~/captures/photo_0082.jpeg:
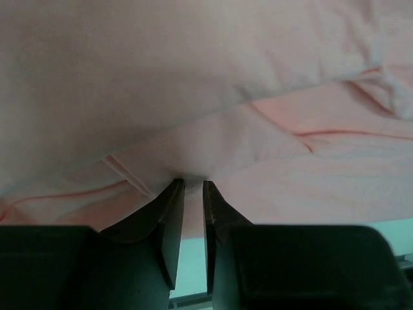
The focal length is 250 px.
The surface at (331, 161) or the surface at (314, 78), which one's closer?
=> surface at (314, 78)
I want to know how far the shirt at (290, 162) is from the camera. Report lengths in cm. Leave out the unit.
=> 17.9
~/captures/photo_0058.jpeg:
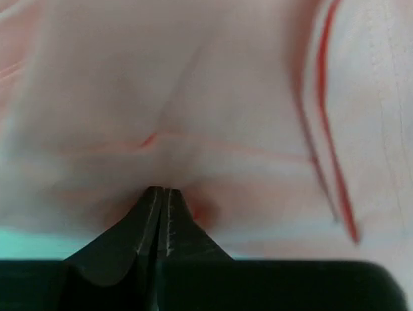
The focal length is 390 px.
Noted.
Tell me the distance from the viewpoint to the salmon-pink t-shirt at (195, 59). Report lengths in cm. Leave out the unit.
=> 12.9
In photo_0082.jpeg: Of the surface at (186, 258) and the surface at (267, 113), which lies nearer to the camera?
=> surface at (267, 113)
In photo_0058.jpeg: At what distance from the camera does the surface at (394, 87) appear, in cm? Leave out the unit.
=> 13.3
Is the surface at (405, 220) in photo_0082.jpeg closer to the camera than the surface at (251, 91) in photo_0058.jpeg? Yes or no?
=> No
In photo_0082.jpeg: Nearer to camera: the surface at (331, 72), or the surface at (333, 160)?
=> surface at (331, 72)
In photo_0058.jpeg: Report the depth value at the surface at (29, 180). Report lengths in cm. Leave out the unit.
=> 15.2
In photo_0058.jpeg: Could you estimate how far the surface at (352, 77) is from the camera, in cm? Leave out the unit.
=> 13.1
